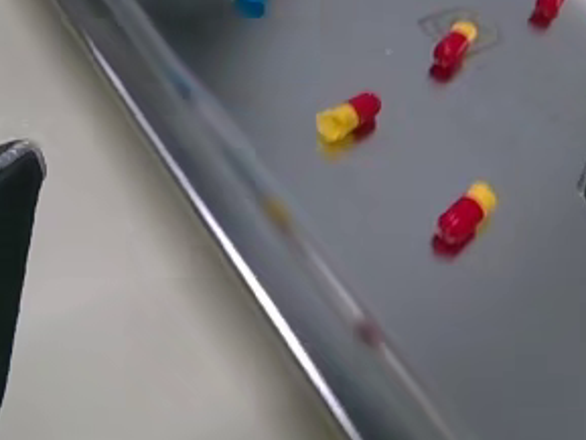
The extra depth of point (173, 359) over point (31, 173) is 7 centimeters.
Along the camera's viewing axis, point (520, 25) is 24 centimeters out.
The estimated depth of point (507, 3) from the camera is 25 centimeters.
